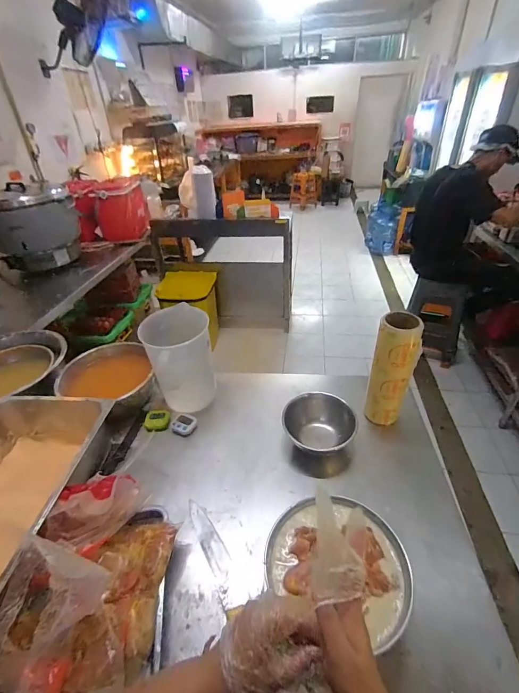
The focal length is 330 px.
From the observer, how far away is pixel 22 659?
498 mm

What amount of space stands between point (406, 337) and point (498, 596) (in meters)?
1.161

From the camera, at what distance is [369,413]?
0.897 metres

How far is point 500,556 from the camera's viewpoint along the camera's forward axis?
1.307 m

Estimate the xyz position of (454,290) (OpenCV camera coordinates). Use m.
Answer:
(1.209, -0.344, 2.044)

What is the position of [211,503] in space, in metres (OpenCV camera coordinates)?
(-0.111, 0.361, 0.760)

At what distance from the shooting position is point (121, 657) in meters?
0.511

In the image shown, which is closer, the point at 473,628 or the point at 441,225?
the point at 473,628

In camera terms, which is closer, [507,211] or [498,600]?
[498,600]

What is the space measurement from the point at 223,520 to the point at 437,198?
2.004 meters

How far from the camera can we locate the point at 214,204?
214.4 centimetres

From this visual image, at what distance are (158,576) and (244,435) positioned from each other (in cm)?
38.6

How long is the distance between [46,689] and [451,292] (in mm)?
2330

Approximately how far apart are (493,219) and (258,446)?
1605mm

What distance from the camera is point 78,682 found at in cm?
48.7

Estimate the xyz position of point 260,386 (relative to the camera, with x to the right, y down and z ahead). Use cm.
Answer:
(0.3, 12.9, 106.3)

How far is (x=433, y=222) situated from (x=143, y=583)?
2.142m

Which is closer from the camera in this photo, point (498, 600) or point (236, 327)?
point (498, 600)

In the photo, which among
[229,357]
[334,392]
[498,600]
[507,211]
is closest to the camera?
[334,392]

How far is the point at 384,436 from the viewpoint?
0.882 metres

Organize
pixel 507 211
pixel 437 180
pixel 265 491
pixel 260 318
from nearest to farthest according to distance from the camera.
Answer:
pixel 265 491 → pixel 507 211 → pixel 437 180 → pixel 260 318

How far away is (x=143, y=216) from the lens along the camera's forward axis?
223.3cm

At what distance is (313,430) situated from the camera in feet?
2.924
